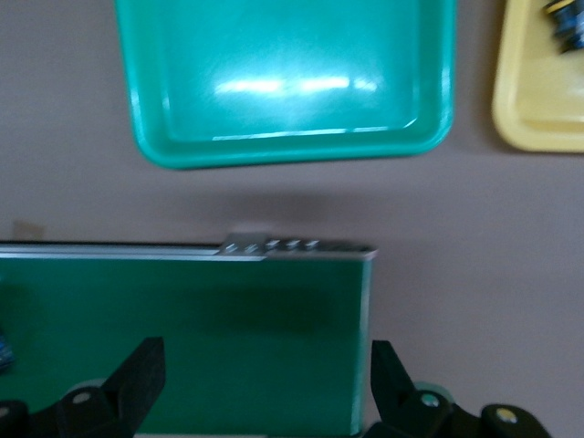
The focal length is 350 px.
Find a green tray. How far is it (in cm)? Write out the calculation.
Position in the image: (238, 82)
Edges: (127, 84), (453, 84)
Apparent size = 453 - 127 = 326 px
True size: about 25.2 cm
Depth = focal length * true size / apparent size = 350 * 25.2 / 326 = 27.1 cm
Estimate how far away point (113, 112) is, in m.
0.301
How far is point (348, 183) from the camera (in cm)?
31.0
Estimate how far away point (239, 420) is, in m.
0.279
